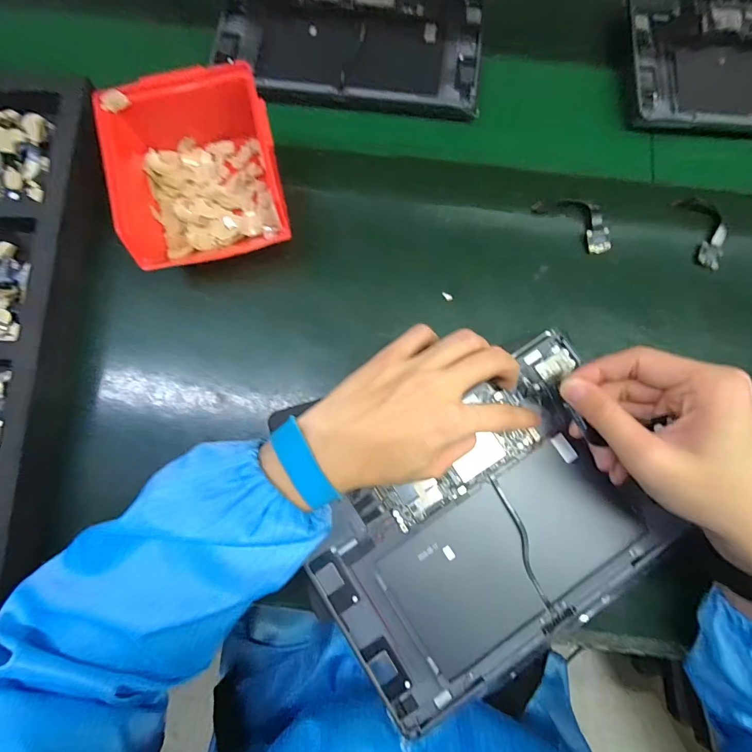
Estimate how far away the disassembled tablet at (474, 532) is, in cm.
27.5
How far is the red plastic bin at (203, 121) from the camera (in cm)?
30.8
